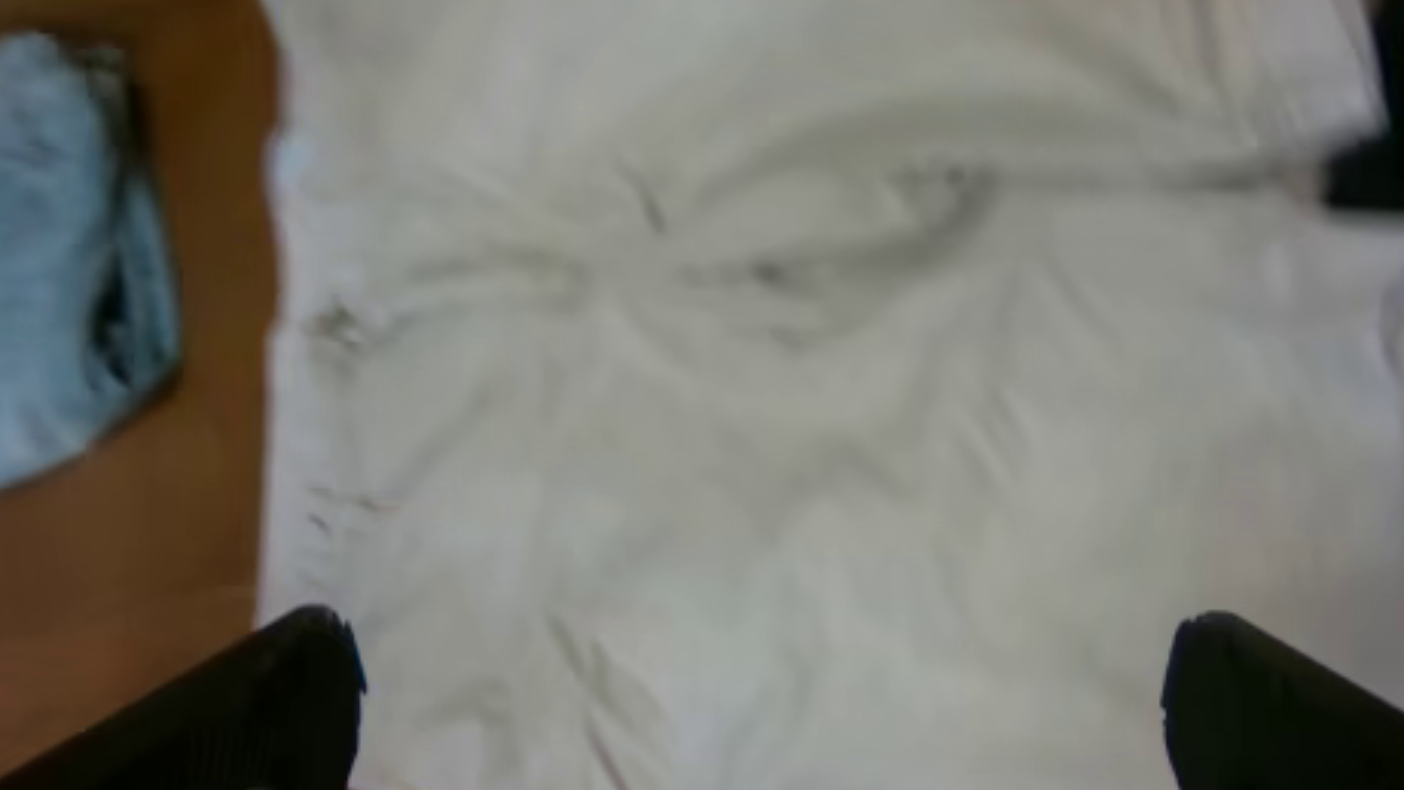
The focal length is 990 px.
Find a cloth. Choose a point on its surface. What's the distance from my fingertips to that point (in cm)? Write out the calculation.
Where the fingertips would meet: at (758, 665), depth ≈ 9.5 cm
Cloth: at (32, 233), depth ≈ 64.4 cm
Ahead = object depth - fingertip depth = 64.4 - 9.5 = 54.9 cm
Right of the fingertips ≈ -47.8 cm
Down from the fingertips ≈ -7.9 cm
Straight-line distance = √(ahead² + right² + down²) = √(54.9² + (-47.8)² + (-7.9)²) = 73.2 cm
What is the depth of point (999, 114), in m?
0.386
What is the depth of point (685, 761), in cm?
41.1
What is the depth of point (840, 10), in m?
0.424
